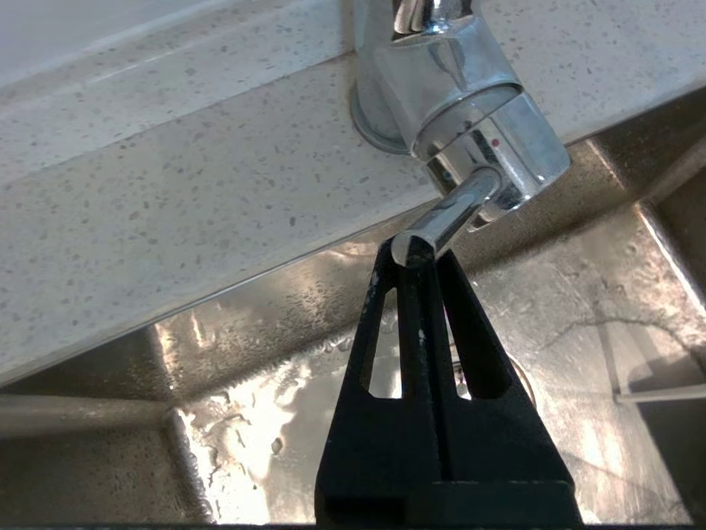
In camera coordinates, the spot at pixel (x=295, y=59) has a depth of 243 mm.
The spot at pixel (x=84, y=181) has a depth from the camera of 236 mm.
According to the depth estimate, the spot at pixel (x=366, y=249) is 257 mm from the camera.
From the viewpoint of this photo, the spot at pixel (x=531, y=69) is 248 mm away.
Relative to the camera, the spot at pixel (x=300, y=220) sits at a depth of 230 mm.
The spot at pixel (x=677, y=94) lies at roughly 245 mm from the camera.
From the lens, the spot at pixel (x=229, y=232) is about 230 mm away.
